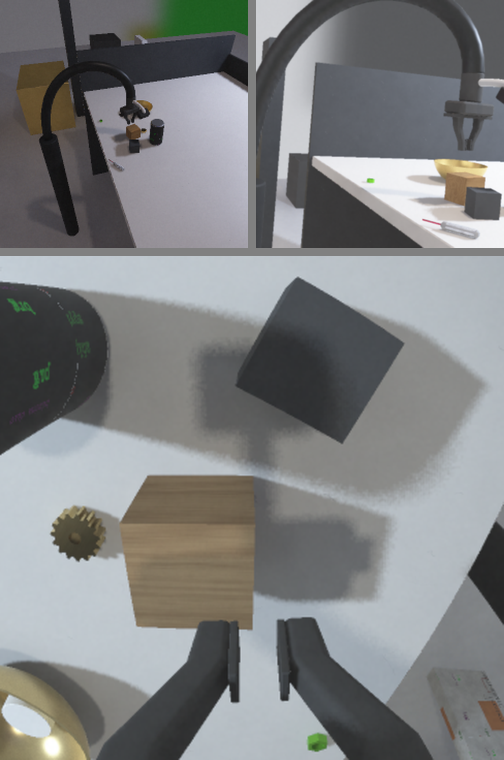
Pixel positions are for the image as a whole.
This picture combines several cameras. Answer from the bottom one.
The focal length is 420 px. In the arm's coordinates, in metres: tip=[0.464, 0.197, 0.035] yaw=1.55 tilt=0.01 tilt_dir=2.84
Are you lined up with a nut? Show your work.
Nut: at (317, 742)
Where the gripper would land: (252, 494)
Gap right in the image ≈ 0.048 m
Gap up in the image ≈ -0.219 m
Image right, in the arm's axes = (cos(yaw), sin(yaw)) = (cos(1.55), sin(1.55)) = (0.021, 1.000)
Image up, in the arm's axes = (-sin(yaw), cos(yaw)) = (-1.000, 0.021)
Move = gap right × image right + gap up × image up = 0.048 × (0.021, 1.000) + (-0.219) × (-1.000, 0.021) = (0.220, 0.043) m
Goal = tip + move = (0.464, 0.197) + (0.220, 0.043) = (0.684, 0.240) m
Length of the move = √(0.220² + 0.043²) = 0.224 m
Lined up (within 0.02 m)? 0.224 ≥ 0.02, so no
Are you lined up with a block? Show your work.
Block: at (191, 550)
Where the gripper would land: (252, 494)
Gap right in the image ≈ -0.026 m
Gap up in the image ≈ -0.001 m
Image right, in the arm's axes = (cos(yaw), sin(yaw)) = (cos(1.55), sin(1.55)) = (0.021, 1.000)
Image up, in the arm's axes = (-sin(yaw), cos(yaw)) = (-1.000, 0.021)
Move = gap right × image right + gap up × image up = -0.026 × (0.021, 1.000) + (-0.001) × (-1.000, 0.021) = (0.000, -0.026) m
Goal = tip + move = (0.464, 0.197) + (0.000, -0.026) = (0.464, 0.171) m
Length of the move = √(0.000² + (-0.026)²) = 0.026 m
Lined up (within 0.02 m)? 0.026 ≥ 0.02, so no
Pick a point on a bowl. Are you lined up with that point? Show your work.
Bowl: at (3, 741)
Where the gripper would land: (252, 494)
Gap right in the image ≈ -0.233 m
Gap up in the image ≈ -0.216 m
Image right, in the arm's axes = (cos(yaw), sin(yaw)) = (cos(1.55), sin(1.55)) = (0.021, 1.000)
Image up, in the arm's axes = (-sin(yaw), cos(yaw)) = (-1.000, 0.021)
Move = gap right × image right + gap up × image up = -0.233 × (0.021, 1.000) + (-0.216) × (-1.000, 0.021) = (0.211, -0.238) m
Goal = tip + move = (0.464, 0.197) + (0.211, -0.238) = (0.675, -0.041) m
Length of the move = √(0.211² + (-0.238)²) = 0.318 m
Lined up (within 0.02 m)? 0.318 ≥ 0.02, so no
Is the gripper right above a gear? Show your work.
Gear: at (81, 525)
Where the gripper would land: (252, 494)
Gap right in the image ≈ -0.093 m
Gap up in the image ≈ -0.010 m
Image right, in the arm's axes = (cos(yaw), sin(yaw)) = (cos(1.55), sin(1.55)) = (0.021, 1.000)
Image up, in the arm's axes = (-sin(yaw), cos(yaw)) = (-1.000, 0.021)
Move = gap right × image right + gap up × image up = -0.093 × (0.021, 1.000) + (-0.010) × (-1.000, 0.021) = (0.008, -0.093) m
Goal = tip + move = (0.464, 0.197) + (0.008, -0.093) = (0.472, 0.104) m
Length of the move = √(0.008² + (-0.093)²) = 0.093 m
Lined up (within 0.02 m)? 0.093 ≥ 0.02, so no
